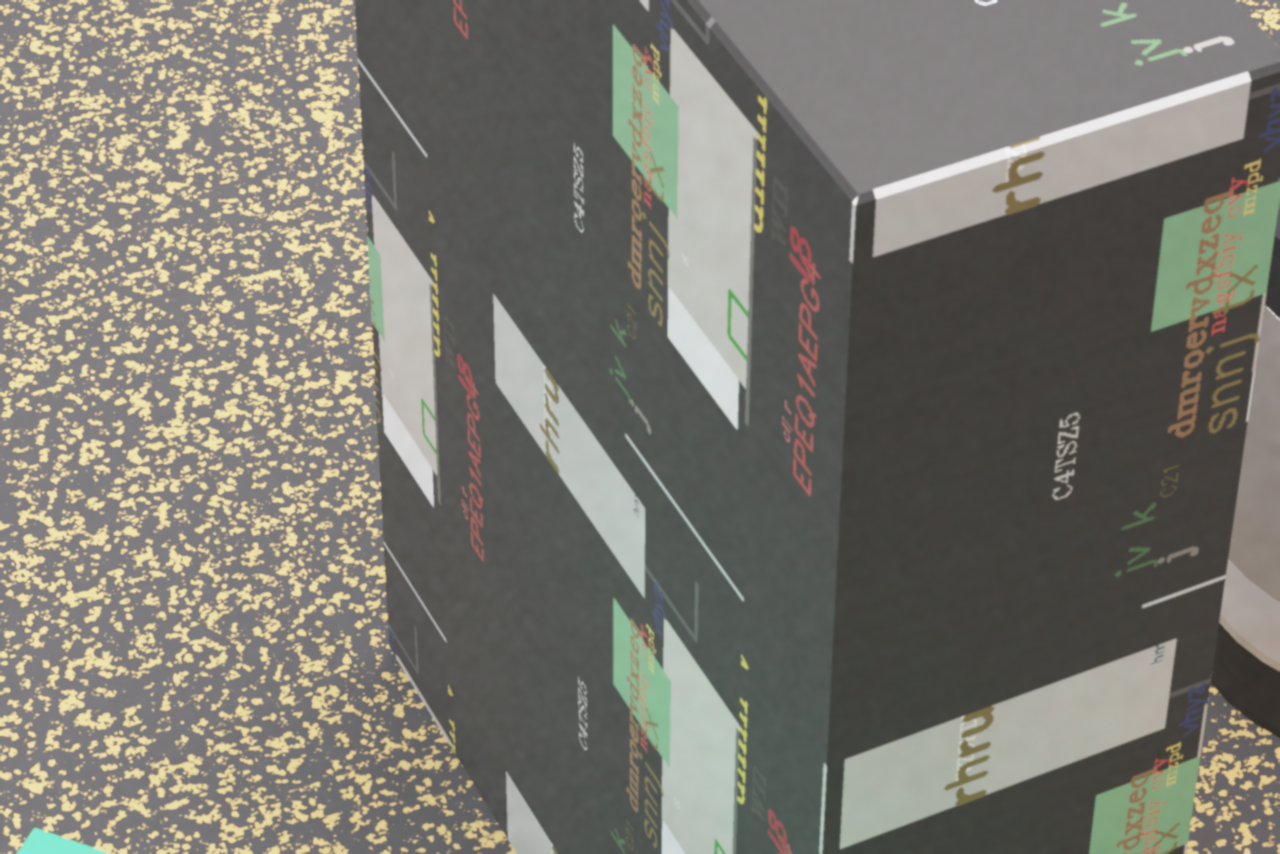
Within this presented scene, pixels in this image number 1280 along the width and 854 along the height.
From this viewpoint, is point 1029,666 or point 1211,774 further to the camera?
point 1211,774

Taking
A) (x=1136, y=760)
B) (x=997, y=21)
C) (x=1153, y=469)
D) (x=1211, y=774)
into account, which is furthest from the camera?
(x=1211, y=774)

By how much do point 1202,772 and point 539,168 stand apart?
0.191 metres

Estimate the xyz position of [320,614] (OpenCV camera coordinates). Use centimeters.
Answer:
(-5.5, 3.3, 71.2)

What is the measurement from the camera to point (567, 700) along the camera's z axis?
0.620 metres

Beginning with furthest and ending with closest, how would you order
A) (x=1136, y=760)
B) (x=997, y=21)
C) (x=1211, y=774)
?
(x=1211, y=774) > (x=1136, y=760) > (x=997, y=21)

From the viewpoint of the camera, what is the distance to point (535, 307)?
57.7 cm

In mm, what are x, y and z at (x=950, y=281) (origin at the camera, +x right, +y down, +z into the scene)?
(36, -17, 478)

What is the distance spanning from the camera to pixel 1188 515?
527 millimetres

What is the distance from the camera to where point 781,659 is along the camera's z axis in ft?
1.735

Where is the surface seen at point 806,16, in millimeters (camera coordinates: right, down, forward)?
(20, -49, 487)

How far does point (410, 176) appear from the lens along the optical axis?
61.3 centimetres

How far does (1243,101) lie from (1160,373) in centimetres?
4.1

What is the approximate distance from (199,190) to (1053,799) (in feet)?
0.977

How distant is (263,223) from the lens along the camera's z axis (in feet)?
2.591

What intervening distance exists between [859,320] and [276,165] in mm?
344

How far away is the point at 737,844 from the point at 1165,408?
0.097m

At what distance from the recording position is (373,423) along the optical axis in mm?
748

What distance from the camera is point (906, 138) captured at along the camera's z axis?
470 mm

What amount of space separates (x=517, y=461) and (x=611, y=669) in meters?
0.035

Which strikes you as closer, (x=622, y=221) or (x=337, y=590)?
(x=622, y=221)

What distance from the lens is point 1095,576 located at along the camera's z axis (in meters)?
0.526

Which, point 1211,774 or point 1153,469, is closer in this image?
point 1153,469
